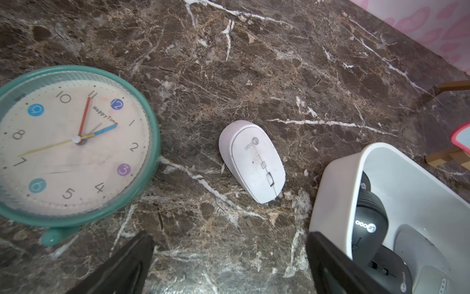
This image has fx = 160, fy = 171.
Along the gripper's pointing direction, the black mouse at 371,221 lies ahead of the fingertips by 0.058 meters.
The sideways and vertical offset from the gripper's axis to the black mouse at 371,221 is 0.148 meters to the right and 0.054 meters down.
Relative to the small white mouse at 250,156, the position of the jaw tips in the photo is lower.
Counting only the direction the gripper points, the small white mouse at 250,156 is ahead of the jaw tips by 0.095 meters.
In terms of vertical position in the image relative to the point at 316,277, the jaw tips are further up.
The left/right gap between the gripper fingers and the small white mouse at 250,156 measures 0.023 meters to the right.
